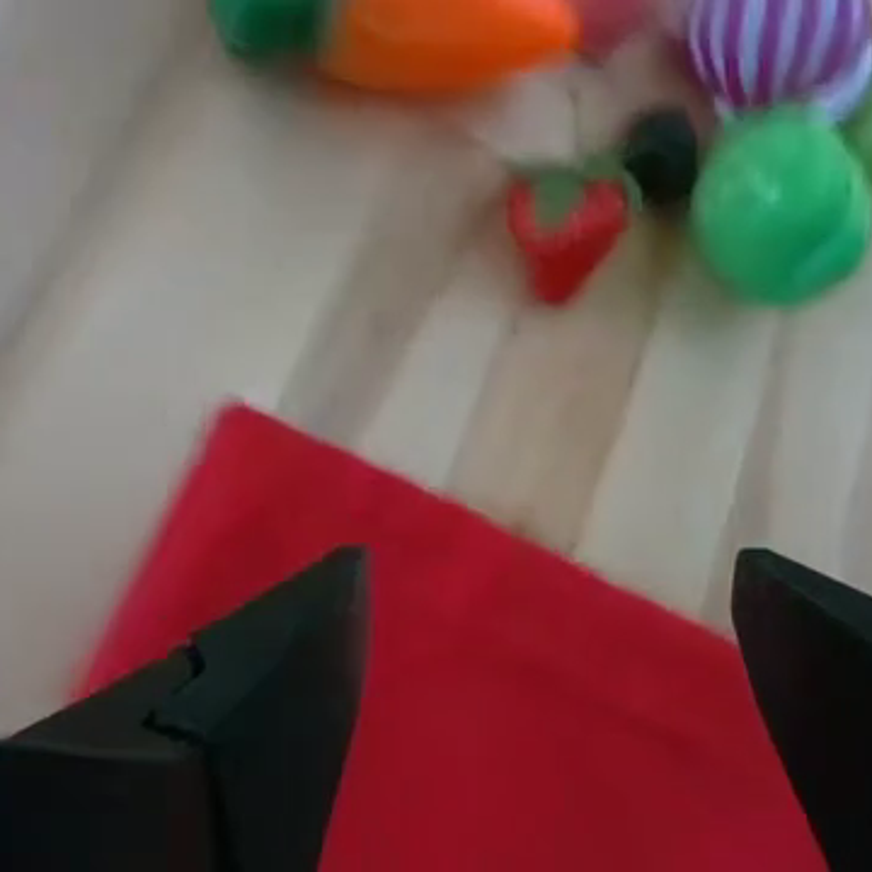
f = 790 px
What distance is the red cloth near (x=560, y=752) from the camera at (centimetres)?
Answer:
21.4 centimetres
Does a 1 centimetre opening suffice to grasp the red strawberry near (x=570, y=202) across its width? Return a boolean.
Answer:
False
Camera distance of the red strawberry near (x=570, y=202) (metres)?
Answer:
0.232 metres
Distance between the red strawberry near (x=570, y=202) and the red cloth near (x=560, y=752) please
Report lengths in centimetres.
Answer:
15.7 centimetres
